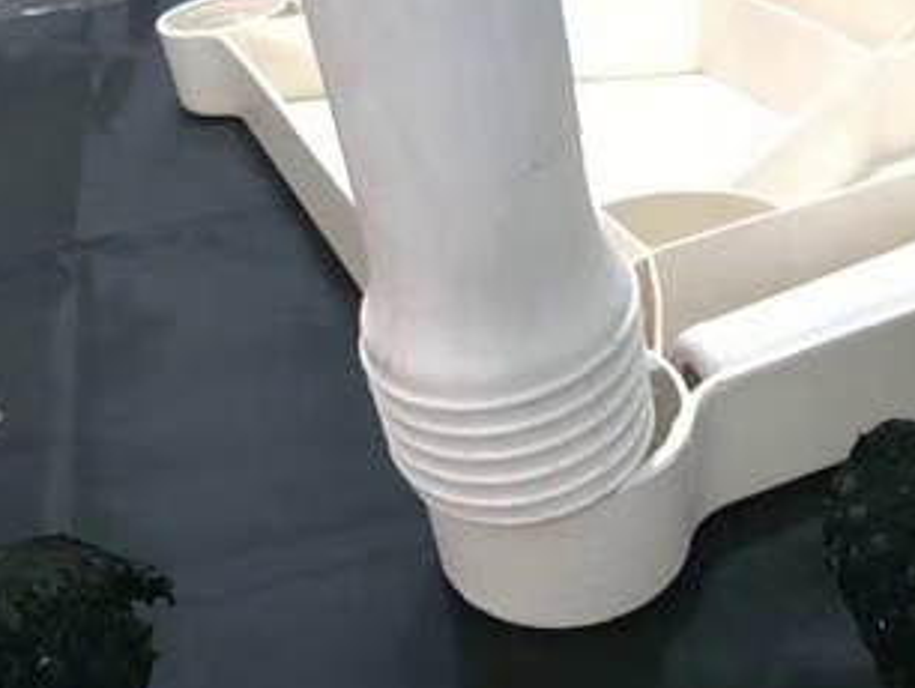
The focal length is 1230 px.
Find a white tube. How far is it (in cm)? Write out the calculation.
Position in the image: (497, 312)
Edge pixels: (345, 147), (573, 100)
Apparent size = sqrt((573 - 345)**2 + (147 - 100)**2) = 233 px
Actual size ~ 3.5 cm
Distance from the camera = focal length * actual size / apparent size = 1230 * 3.5 / 233 = 18.5 cm
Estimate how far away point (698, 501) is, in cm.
25.3
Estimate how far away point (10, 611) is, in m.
0.081
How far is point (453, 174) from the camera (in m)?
0.185
